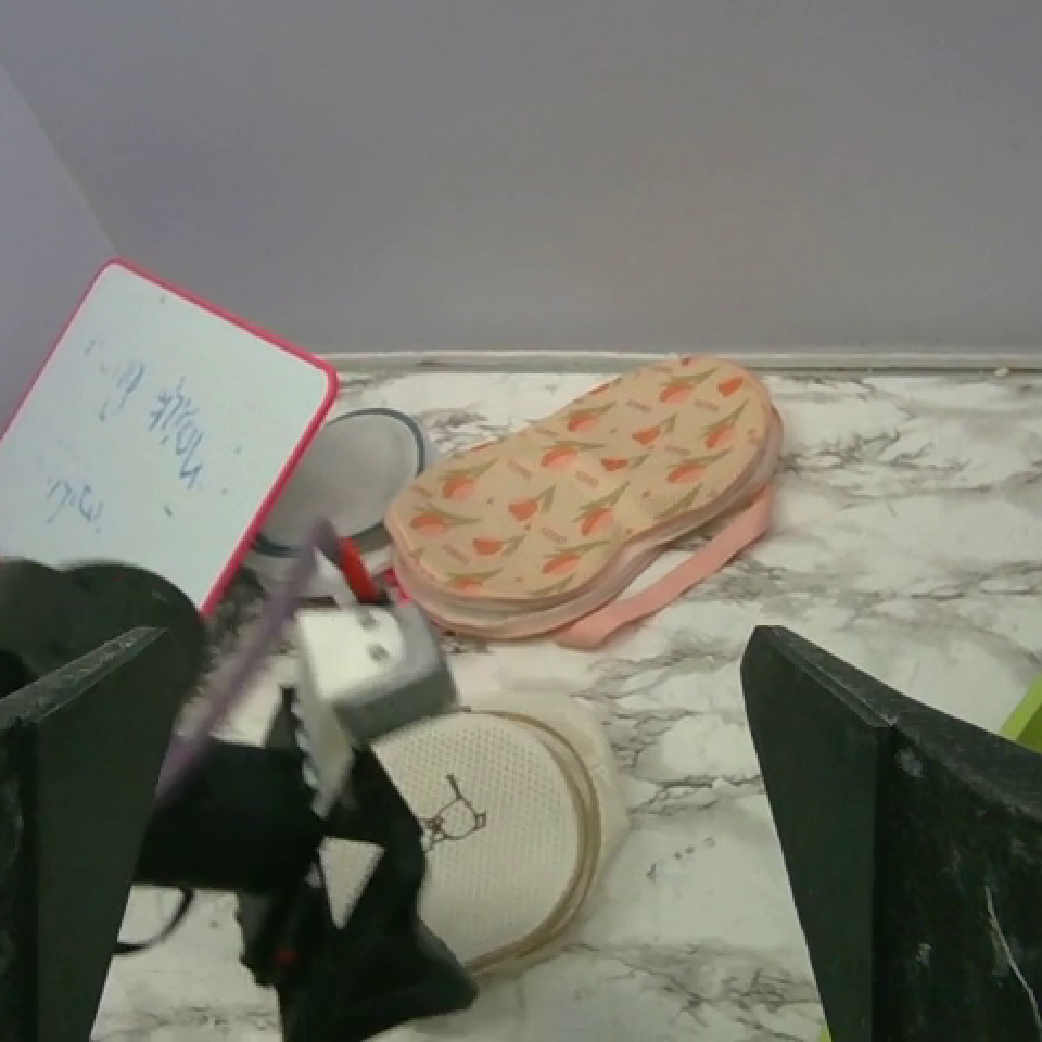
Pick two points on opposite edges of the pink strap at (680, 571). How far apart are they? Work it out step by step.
True size ≈ 17.4 cm
Opposite edges: (572, 646), (772, 508)
Size in pixels = √((772 - 572)² + (646 - 508)²) = 243 px
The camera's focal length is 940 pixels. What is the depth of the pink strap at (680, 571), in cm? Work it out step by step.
Distance from the camera = focal length · true size / size in pixels = 940 · 17.4 / 243 = 67.3 cm
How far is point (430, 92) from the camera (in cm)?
77.4
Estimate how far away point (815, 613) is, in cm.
61.0
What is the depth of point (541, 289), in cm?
88.0
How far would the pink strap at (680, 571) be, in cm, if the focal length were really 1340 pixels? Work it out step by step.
Distance from the camera = focal length · true size / size in pixels = 1340 · 17.4 / 243 = 96.0 cm
